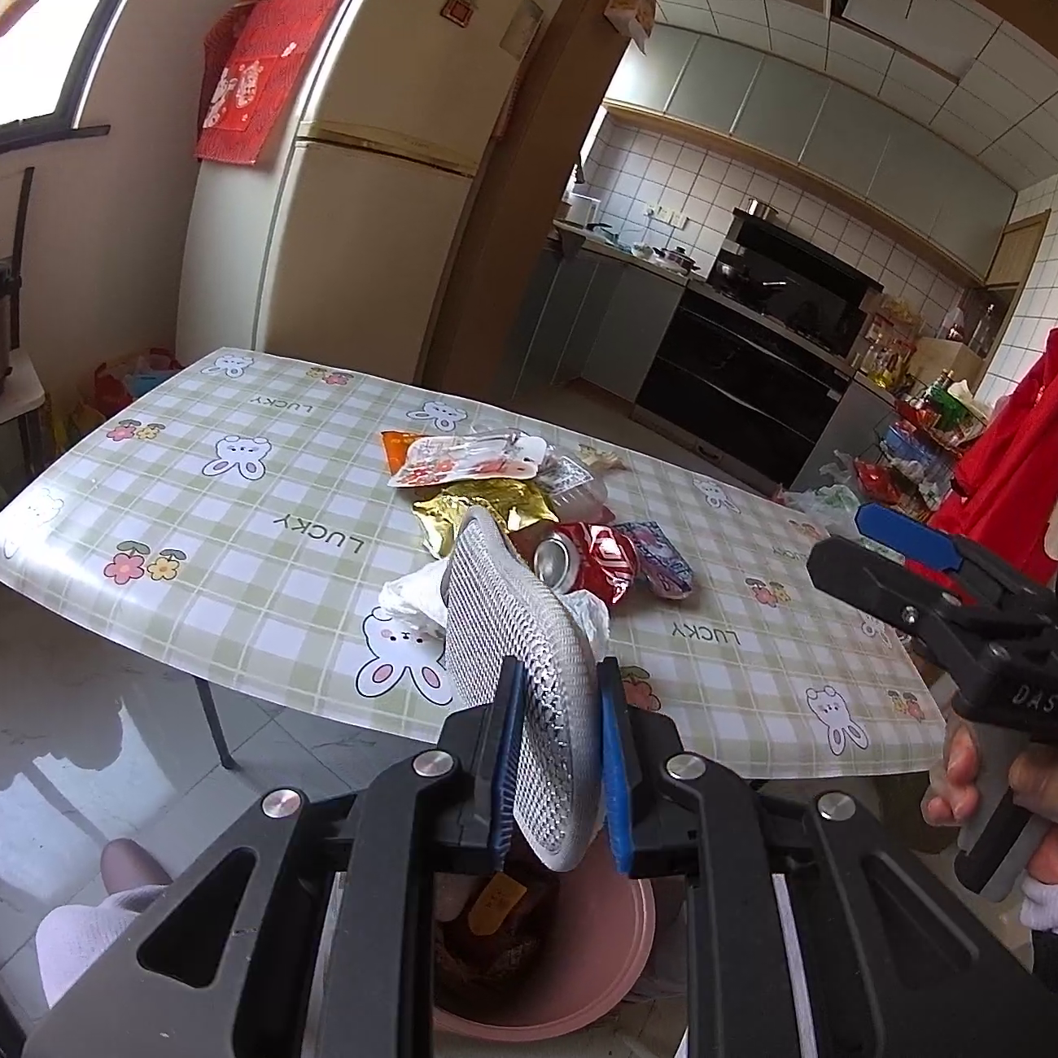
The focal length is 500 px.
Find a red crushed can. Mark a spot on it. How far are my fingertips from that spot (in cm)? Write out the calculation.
Where the fingertips would meet: at (555, 671), depth: about 13.1 cm
Red crushed can: at (602, 563), depth: about 50.8 cm
Forward = object depth - fingertip depth = 50.8 - 13.1 = 37.7 cm
Right of the fingertips: about 4.7 cm
Down from the fingertips: about -1.2 cm
Total distance = sqrt(forward^2 + right^2 + down^2) = sqrt(37.7^2 + 4.7^2 + (-1.2)^2) = 38.0 cm
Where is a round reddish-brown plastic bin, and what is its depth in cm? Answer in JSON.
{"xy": [598, 946], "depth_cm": 37.5}
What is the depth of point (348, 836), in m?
0.066
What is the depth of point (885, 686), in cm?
57.0
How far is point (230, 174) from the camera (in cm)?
62.8
